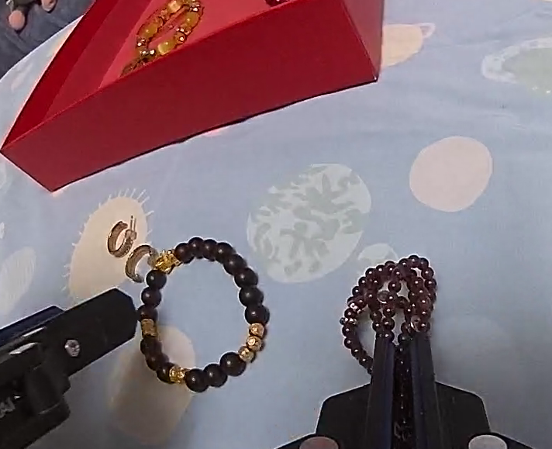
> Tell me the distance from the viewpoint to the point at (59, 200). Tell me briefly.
About 30.0 centimetres.
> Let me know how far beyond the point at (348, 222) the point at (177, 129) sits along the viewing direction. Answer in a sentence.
The point at (177, 129) is 7.5 centimetres farther back.
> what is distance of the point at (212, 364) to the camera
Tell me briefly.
Roughly 16.5 centimetres.
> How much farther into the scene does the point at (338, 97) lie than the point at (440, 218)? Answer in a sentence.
The point at (338, 97) is 5.7 centimetres farther back.
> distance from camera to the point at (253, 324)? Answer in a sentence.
That's 16.4 centimetres.
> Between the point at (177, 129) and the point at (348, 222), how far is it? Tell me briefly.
Estimated: 11.8 centimetres.
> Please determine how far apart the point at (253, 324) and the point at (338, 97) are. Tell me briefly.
Estimated: 10.6 centimetres.
